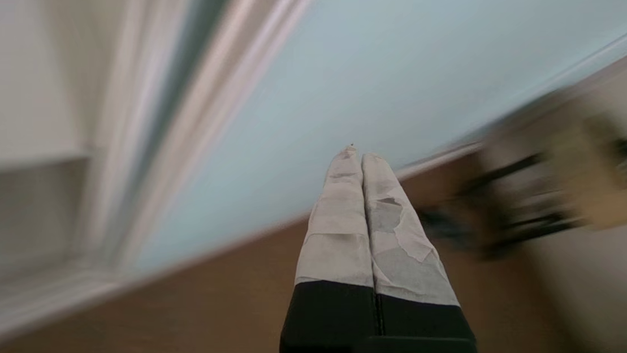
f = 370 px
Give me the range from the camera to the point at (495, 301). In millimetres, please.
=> Depth: 1537 millimetres.
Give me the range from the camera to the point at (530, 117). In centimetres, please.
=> 166.0 centimetres, roughly.
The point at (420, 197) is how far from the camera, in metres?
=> I'd estimate 1.564 metres.
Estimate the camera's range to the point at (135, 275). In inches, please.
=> Somewhere near 32.9 inches.
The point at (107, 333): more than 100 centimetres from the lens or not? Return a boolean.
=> False
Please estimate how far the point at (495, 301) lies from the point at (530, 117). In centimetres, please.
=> 85.7 centimetres
